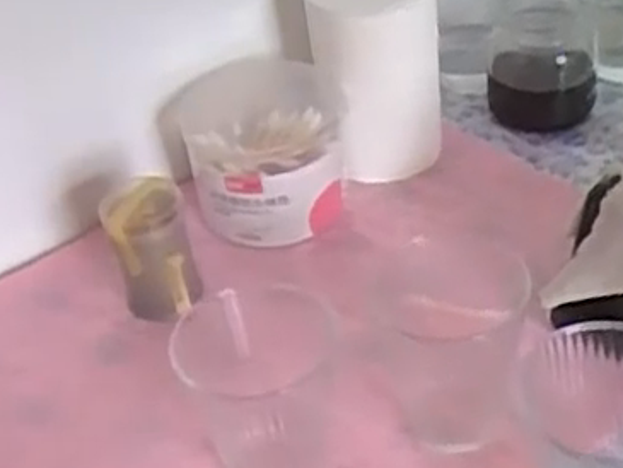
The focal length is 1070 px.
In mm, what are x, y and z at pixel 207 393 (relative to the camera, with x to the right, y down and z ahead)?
(-54, 83, 559)

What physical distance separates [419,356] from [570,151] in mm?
225

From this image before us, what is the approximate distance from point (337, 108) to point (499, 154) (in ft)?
0.454

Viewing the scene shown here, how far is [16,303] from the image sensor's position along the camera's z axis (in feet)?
2.096

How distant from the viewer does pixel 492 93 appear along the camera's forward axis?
74.6 centimetres

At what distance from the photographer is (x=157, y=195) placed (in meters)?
0.584

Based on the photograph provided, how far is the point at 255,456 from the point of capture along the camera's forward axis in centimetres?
53.2

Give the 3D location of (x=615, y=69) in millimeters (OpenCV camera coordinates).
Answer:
(224, -122, 788)

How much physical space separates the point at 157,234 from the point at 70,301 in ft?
0.291

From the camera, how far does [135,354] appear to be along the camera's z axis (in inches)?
23.42

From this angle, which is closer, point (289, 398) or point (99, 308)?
point (289, 398)

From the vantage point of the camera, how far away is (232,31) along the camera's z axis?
2.206 ft

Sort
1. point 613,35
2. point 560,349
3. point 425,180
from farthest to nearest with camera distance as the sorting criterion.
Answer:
point 613,35, point 425,180, point 560,349

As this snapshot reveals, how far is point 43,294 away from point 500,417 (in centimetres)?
28.5

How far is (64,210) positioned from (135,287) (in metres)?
0.086

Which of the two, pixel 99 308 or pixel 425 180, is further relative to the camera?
pixel 425 180

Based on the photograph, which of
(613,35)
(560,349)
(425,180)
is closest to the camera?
(560,349)

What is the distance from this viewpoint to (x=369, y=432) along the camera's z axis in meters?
0.537

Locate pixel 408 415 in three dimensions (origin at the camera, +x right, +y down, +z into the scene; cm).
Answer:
(4.9, 9.1, 54.0)

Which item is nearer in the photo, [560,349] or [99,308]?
[560,349]

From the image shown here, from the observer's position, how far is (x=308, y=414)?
54.8cm

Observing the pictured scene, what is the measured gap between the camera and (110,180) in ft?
2.171

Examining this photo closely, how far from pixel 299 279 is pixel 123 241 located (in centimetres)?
11.4
